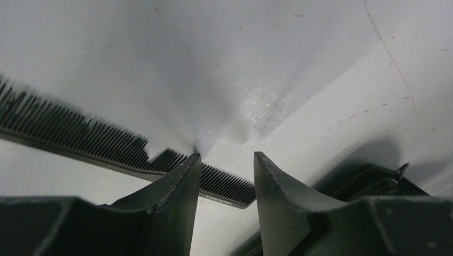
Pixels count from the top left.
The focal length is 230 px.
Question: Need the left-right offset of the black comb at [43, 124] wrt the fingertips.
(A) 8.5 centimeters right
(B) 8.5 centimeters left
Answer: B

